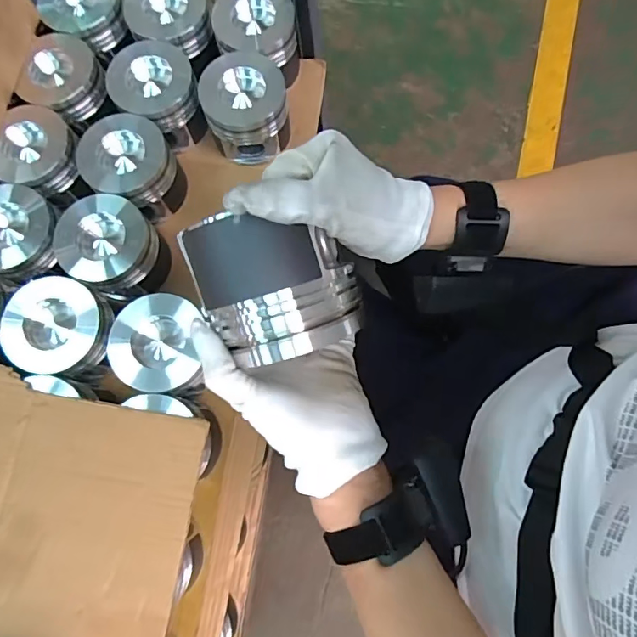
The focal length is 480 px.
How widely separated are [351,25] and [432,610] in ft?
4.193

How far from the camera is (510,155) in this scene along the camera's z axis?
1.112 m

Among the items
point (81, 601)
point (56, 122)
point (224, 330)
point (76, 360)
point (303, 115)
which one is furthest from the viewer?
point (303, 115)

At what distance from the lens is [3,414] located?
20.43 inches

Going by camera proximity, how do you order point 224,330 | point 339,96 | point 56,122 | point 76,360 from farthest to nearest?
1. point 339,96
2. point 56,122
3. point 76,360
4. point 224,330

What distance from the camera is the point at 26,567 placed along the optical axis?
48.9 cm

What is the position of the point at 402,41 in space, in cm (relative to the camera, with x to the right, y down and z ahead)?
(20.8, -68.9, 118.6)

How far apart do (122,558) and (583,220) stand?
521 mm

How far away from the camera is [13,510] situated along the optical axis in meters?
0.502

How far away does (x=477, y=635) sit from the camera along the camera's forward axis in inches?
11.58

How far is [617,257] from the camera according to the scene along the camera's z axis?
34.6 cm

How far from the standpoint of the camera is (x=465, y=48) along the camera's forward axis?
3.770 feet

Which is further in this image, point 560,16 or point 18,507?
point 560,16

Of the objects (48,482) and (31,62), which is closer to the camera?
(48,482)

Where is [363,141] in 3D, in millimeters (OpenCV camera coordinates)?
(108, -421, 1135)

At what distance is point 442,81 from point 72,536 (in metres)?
1.190

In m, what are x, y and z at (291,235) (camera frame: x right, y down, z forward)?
(-0.016, -0.050, 0.291)

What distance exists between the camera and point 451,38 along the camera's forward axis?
1165 millimetres

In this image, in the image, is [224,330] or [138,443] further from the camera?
[138,443]

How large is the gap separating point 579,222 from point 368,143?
87.7cm

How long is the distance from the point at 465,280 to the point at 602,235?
0.096 meters

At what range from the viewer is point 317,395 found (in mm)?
327

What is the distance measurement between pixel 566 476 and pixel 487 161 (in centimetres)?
97.0
